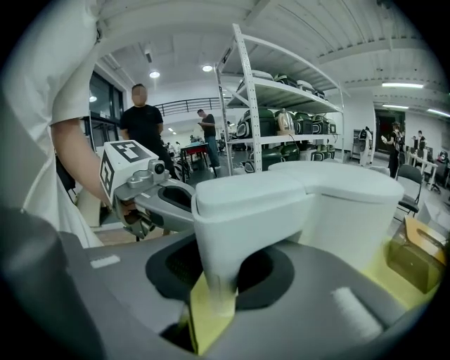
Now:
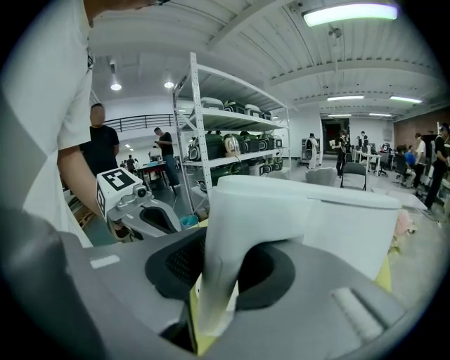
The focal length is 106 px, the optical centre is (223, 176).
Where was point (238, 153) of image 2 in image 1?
[292, 132]
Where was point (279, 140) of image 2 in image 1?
[333, 126]
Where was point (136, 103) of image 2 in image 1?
[176, 88]
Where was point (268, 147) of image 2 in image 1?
[322, 131]
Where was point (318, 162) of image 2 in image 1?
[369, 160]
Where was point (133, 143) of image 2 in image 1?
[176, 126]
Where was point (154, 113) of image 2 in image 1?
[194, 97]
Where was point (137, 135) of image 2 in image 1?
[179, 119]
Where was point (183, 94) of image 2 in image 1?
[228, 70]
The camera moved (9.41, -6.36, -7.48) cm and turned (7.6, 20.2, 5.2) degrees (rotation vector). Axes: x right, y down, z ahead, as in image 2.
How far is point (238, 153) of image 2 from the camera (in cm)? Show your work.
Match in image 1: (292, 132)
Lens distortion: too large to triangulate
Depth ≈ 102.4 cm
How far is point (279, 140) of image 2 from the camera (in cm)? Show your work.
Match in image 1: (333, 126)
Lens distortion: too large to triangulate
Depth ≈ 179.6 cm
